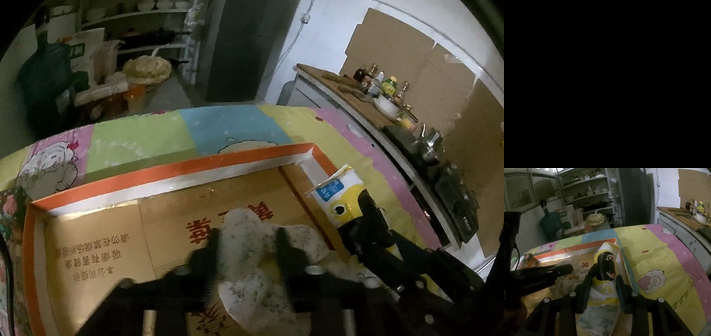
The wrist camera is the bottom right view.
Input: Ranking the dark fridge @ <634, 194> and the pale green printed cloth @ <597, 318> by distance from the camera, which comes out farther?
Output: The dark fridge.
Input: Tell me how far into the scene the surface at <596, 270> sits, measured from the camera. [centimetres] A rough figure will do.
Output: Approx. 12 cm.
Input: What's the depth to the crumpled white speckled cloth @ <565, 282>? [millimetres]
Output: Approx. 145 mm.
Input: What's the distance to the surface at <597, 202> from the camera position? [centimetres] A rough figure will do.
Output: Approx. 181 cm.
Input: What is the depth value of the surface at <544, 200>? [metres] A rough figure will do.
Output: Approx. 0.68 m.
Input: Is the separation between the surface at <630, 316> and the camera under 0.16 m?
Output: Yes.
